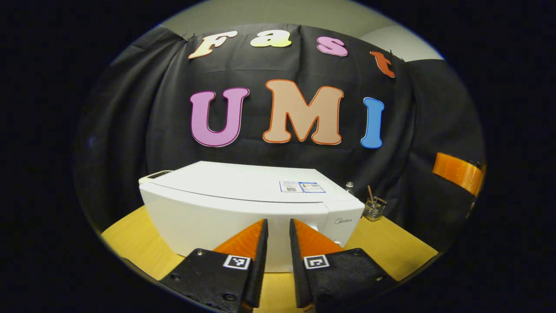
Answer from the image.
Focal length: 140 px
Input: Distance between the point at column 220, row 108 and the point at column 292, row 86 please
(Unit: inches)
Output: The 3D distance between the point at column 220, row 108 and the point at column 292, row 86 comes to 12.5in.
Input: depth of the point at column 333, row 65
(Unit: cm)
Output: From the lens, the point at column 333, row 65 is about 48.6cm away.
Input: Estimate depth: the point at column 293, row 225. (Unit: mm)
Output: The depth of the point at column 293, row 225 is 137mm.
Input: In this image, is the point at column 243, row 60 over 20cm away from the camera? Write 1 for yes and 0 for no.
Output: 1
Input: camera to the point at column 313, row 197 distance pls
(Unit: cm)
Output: The range from the camera to the point at column 313, row 197 is 22.0cm.
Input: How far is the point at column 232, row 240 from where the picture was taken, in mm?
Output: The range from the camera to the point at column 232, row 240 is 98mm.
